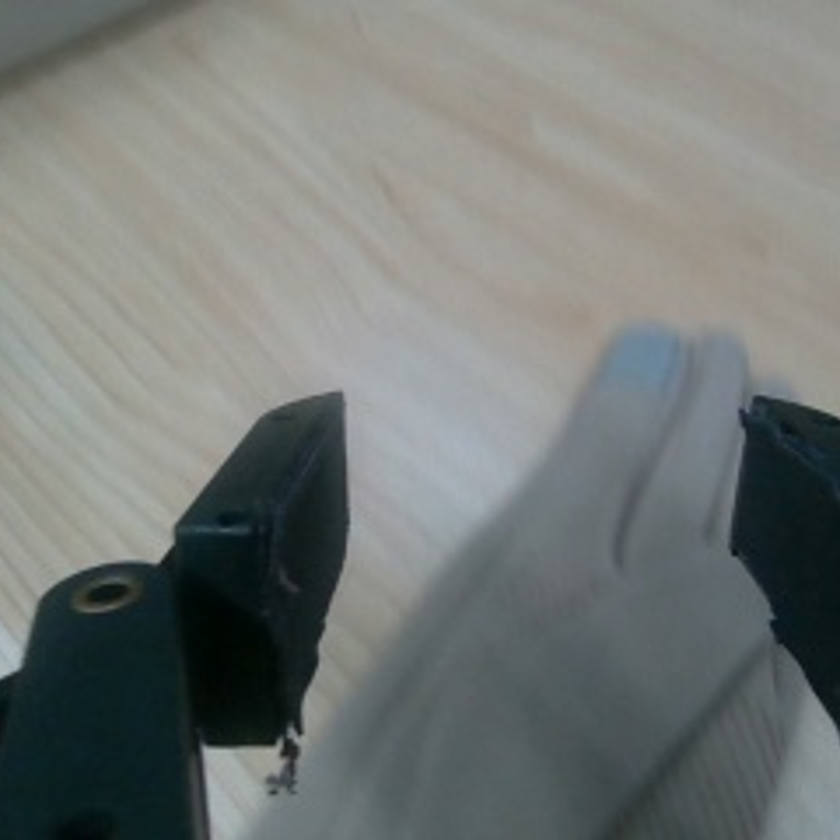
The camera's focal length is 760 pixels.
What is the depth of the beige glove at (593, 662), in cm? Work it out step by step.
True span ≈ 8.4 cm
Endpoints: (456, 560), (764, 791)
Apparent span = sqrt((764 - 456)^2 + (791 - 560)^2) = 385 px
Distance = focal length * true span / apparent span = 760 * 8.4 / 385 = 16.6 cm
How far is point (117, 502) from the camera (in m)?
0.196
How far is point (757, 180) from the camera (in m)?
0.268
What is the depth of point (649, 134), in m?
0.281
